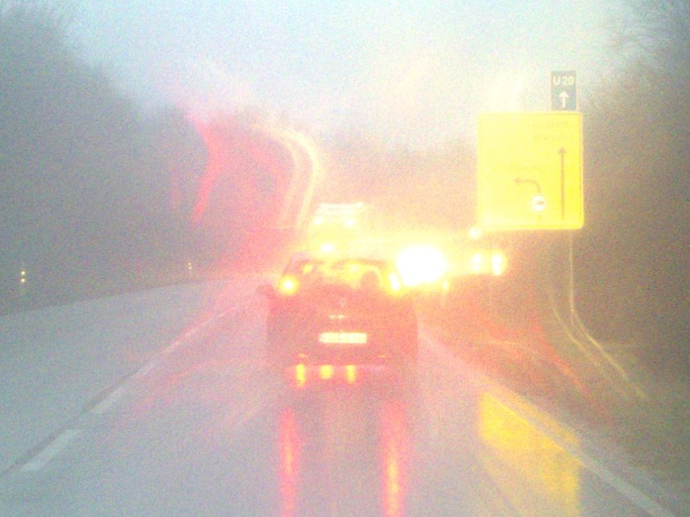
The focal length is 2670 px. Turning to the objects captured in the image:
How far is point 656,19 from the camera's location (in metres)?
57.2

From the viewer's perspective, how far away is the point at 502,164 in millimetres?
57643

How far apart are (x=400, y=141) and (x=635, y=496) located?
30.0 feet

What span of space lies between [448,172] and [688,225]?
529cm

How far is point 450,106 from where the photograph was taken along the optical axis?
189 feet

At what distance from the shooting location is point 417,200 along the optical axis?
57.9 m

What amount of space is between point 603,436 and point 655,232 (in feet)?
14.8

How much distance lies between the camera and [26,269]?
59028mm

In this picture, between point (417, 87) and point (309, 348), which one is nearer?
point (309, 348)

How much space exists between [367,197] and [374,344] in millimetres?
29747

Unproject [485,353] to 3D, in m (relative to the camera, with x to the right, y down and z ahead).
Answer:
(3.04, 2.03, 57.67)

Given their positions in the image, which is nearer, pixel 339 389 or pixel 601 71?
pixel 339 389

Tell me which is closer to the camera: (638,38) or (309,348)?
(309,348)

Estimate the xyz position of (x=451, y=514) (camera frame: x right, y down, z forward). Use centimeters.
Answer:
(231, 548, 5753)

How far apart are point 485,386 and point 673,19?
882cm

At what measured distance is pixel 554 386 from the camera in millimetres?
57603

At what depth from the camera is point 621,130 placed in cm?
5745

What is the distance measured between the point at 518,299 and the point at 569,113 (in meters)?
4.14

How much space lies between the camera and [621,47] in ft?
189

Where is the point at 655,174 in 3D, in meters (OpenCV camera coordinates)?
(6.69, -1.80, 57.42)

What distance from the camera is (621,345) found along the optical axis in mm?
57470
